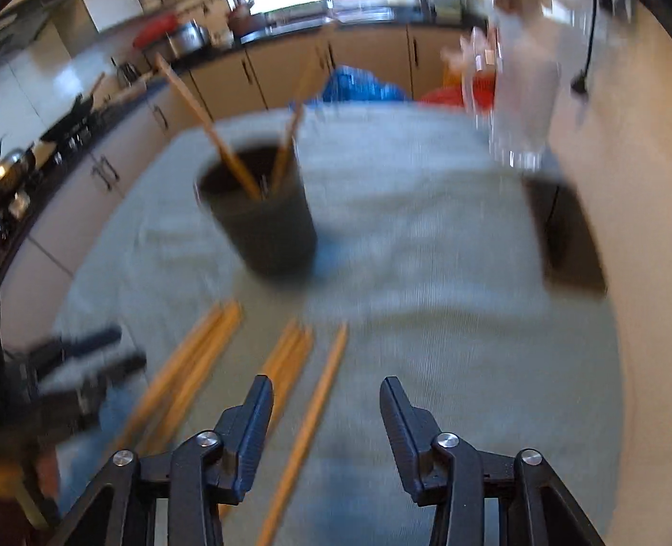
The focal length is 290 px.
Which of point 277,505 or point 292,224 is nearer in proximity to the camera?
point 277,505

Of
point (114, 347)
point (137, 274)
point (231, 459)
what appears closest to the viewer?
point (231, 459)

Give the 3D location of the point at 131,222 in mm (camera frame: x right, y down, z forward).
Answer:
(-314, -88, 371)

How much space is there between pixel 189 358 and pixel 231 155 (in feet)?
0.576

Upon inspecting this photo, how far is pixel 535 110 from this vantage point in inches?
9.75

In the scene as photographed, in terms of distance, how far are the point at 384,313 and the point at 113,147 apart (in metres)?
1.239

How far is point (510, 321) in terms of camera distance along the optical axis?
20.4 cm

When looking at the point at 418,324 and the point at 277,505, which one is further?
the point at 418,324

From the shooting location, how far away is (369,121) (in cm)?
40.3

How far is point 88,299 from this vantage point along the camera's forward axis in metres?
0.298

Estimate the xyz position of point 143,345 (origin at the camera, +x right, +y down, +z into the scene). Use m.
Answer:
(-0.194, 0.067, 0.242)

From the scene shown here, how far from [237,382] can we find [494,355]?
0.657 feet

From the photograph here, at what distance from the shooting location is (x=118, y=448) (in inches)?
7.12

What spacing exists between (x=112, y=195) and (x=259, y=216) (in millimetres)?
1119

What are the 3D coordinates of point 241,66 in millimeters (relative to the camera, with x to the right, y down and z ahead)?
(-443, -1039, 1131)

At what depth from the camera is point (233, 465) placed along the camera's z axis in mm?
64

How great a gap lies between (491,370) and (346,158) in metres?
0.289

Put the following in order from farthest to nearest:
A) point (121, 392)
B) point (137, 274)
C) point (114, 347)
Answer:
point (137, 274) → point (114, 347) → point (121, 392)

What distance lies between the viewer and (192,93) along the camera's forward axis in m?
1.224

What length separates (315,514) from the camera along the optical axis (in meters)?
0.146

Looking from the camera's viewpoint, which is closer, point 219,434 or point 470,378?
point 219,434

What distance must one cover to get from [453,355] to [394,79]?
4.349 feet

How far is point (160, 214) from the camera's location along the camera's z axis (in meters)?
0.362
